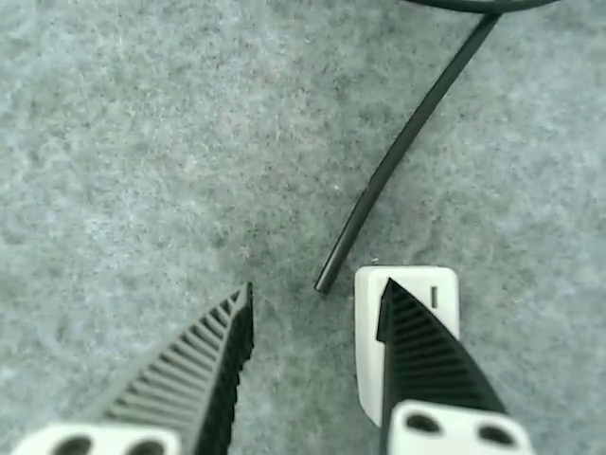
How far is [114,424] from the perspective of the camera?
7.7 cm

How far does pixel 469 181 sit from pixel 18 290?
0.161m

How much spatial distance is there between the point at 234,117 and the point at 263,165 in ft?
0.066

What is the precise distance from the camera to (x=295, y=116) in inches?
6.05

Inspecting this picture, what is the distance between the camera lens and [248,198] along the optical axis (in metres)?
0.150

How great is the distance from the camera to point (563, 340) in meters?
0.158

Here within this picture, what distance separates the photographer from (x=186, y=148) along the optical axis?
0.150 metres

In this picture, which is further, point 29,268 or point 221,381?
point 29,268

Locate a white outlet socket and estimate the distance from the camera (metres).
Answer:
[422,282], 0.134 metres

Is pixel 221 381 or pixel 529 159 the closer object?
pixel 221 381

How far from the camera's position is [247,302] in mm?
117

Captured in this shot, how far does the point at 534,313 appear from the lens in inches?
6.19

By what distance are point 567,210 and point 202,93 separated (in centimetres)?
14.1

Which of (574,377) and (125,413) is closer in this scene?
(125,413)

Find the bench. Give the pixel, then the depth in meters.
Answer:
[124, 142], 0.148 meters

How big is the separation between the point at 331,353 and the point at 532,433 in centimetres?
7.9

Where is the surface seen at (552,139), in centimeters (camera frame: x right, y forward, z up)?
(9.5, 16.2, 3.4)

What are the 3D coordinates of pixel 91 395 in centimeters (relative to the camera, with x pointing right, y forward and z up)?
(-6.9, 14.2, -5.5)

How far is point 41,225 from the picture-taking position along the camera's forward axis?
0.144m
